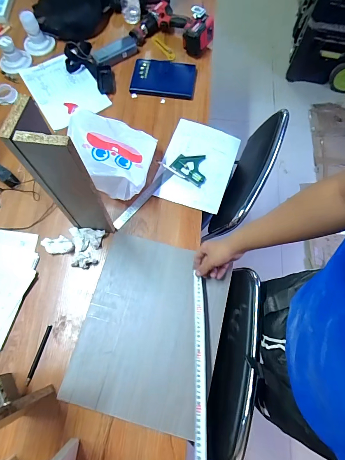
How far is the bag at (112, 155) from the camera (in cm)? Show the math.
Edge pixels: (67, 133), (152, 160)
Real size across the view ≈ 25.0 cm
Apparent size = sqrt((152 - 67)^2 + (160 - 133)^2) = 89 px
Focal length ≈ 280 px
Distance from the camera = focal length * real size / apparent size = 280 * 25.0 / 89 = 78.7 cm
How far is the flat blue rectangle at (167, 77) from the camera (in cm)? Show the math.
Edge pixels: (132, 75), (195, 82)
Real size across the view ≈ 22.0 cm
Apparent size = sqrt((195 - 132)^2 + (82 - 75)^2) = 63 px
Distance from the camera = focal length * real size / apparent size = 280 * 22.0 / 63 = 97.8 cm
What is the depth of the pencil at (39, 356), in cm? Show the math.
Edge pixels: (50, 325), (26, 386)
Real size across the view ≈ 16.0 cm
Apparent size = sqrt((50 - 26)^2 + (386 - 325)^2) = 66 px
Distance from the camera = focal length * real size / apparent size = 280 * 16.0 / 66 = 67.9 cm
